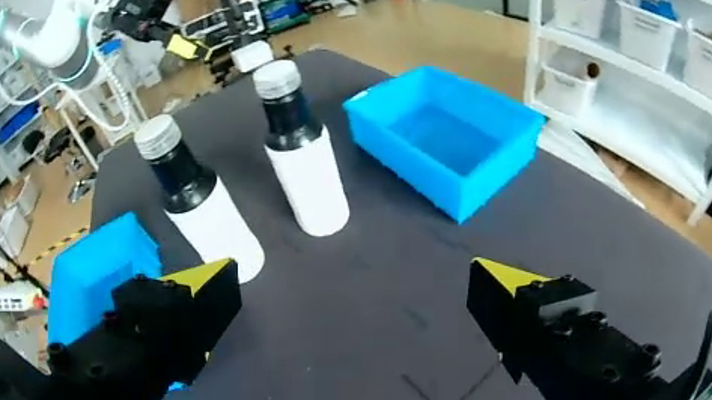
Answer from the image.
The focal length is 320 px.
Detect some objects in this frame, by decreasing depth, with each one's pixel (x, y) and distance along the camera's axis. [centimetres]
1. white plastic bin: [562, 92]; 134.2 cm
2. blue plastic bin: [456, 140]; 45.3 cm
3. black and white bottle: [298, 148]; 28.3 cm
4. black and white bottle: [196, 200]; 24.0 cm

